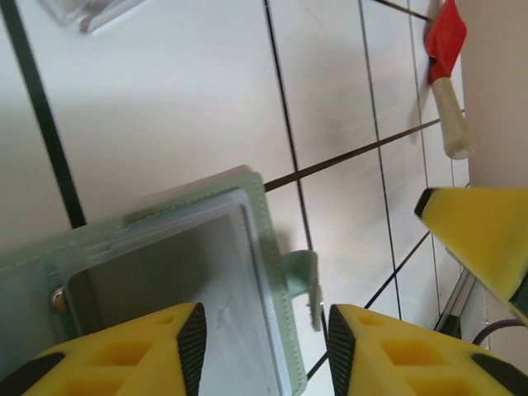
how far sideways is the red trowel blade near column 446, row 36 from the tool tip From here, 186 millimetres right.
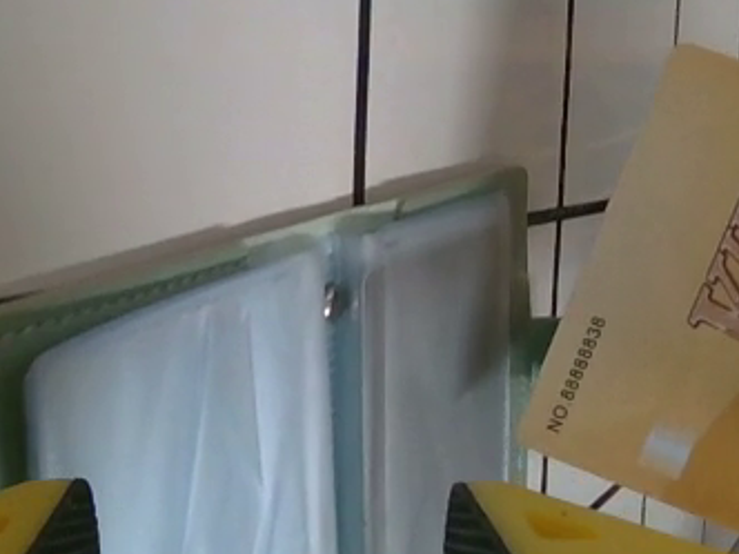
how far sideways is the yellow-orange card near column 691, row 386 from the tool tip From here, 82 millimetres right.
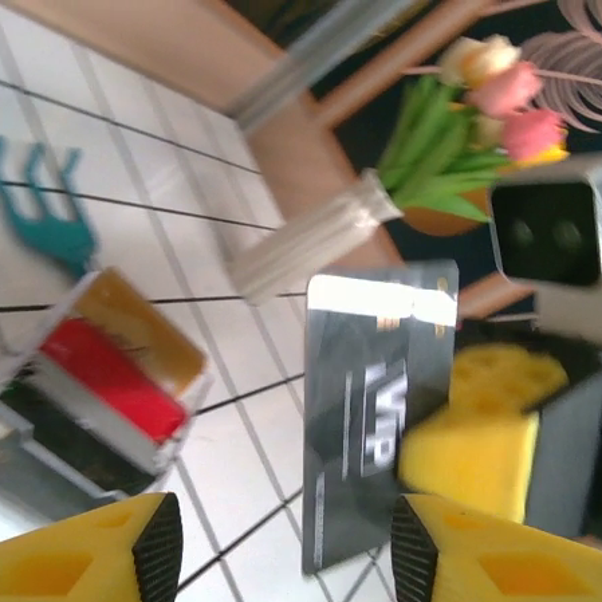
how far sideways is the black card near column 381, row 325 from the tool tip From here, 26 millimetres right.
